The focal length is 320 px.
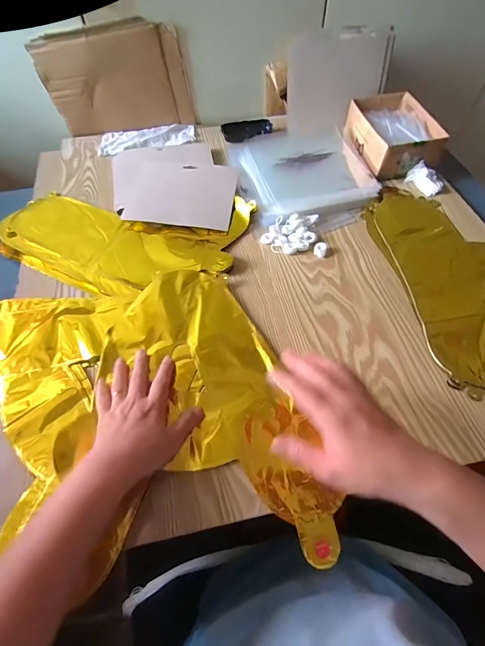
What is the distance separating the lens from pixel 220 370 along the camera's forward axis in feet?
1.422

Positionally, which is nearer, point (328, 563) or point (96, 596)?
point (328, 563)

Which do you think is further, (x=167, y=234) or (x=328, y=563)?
(x=167, y=234)

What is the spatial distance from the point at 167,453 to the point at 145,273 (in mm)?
292

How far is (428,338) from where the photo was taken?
1.489 feet

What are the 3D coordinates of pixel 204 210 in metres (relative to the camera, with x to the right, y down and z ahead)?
(-0.071, -0.209, 0.598)

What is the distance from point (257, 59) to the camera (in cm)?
71.6

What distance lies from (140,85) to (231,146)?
234 mm

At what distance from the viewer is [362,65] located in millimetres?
682

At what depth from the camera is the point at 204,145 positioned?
2.283ft

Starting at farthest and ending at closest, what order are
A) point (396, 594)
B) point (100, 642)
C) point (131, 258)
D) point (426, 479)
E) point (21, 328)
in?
point (100, 642), point (131, 258), point (21, 328), point (396, 594), point (426, 479)

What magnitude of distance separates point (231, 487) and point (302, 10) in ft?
2.915

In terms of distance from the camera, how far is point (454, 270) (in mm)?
524

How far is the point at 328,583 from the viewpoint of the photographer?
1.207 ft

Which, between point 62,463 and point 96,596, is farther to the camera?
point 96,596

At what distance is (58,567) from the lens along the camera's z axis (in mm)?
258

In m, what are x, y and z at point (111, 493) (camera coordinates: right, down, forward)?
(-0.120, 0.157, 0.296)

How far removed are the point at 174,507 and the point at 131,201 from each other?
0.515 metres

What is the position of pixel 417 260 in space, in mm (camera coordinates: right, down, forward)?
(285, -102, 526)

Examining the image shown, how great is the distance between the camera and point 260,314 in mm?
483

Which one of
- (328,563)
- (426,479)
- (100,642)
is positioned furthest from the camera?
(100,642)

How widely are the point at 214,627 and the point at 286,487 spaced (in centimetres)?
16.3

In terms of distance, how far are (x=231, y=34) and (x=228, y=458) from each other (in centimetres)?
82.0
